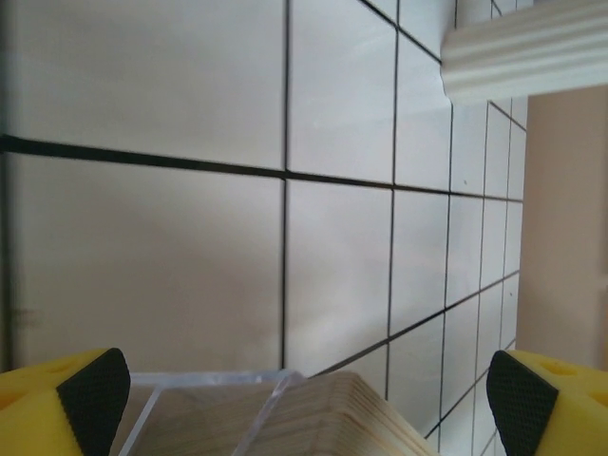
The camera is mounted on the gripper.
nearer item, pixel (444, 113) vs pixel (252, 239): Pixel (252, 239).
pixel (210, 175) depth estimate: 5.4 inches.
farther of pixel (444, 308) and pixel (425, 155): Pixel (444, 308).
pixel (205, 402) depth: 5.5 inches.
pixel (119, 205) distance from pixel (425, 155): 8.8 inches.
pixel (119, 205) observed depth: 4.4 inches.
